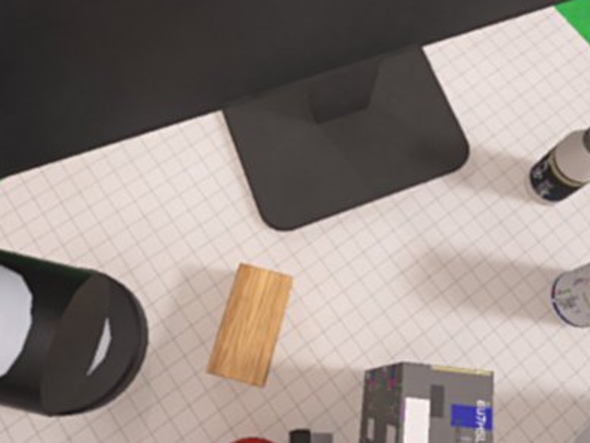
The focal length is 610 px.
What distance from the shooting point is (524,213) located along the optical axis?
586 millimetres

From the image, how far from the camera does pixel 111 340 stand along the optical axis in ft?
1.700

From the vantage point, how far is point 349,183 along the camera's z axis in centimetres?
58.1

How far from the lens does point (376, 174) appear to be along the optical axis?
22.98 inches

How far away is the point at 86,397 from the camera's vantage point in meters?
0.507

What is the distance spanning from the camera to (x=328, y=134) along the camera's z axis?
59.4cm

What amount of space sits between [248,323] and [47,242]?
0.207 metres

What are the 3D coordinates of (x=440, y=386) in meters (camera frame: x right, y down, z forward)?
(0.087, 0.097, 0.364)

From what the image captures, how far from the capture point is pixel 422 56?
24.32 inches

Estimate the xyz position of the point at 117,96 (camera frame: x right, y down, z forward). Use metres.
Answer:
(-0.115, -0.082, 0.403)

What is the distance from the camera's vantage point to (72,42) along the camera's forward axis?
1.099ft
